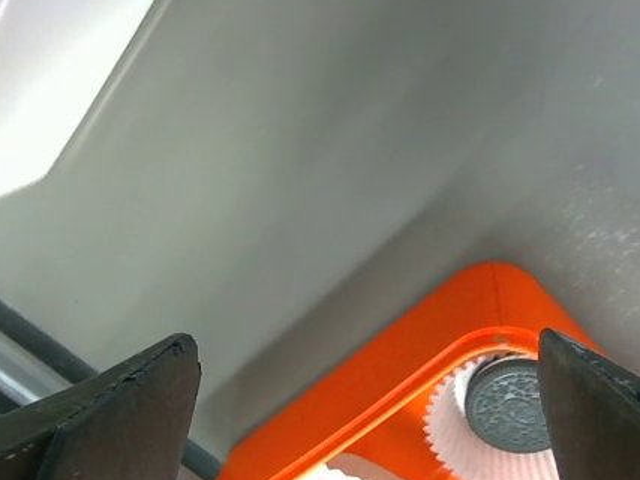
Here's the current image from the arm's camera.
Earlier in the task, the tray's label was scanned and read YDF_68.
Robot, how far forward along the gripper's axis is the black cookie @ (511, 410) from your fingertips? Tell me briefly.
0.028 m more.
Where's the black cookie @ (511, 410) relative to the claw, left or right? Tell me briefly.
Right, that's it.
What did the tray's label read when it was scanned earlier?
The tray's label read YDF_68.
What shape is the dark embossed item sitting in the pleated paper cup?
Round
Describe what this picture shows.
Two dark gripper fingers are over an orange tray holding a dark, round, embossed cookie-like item in a pleated paper cup, with a grey surface around it.
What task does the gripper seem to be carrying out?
Picking or placing a cookie
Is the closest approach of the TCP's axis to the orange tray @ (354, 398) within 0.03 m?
No
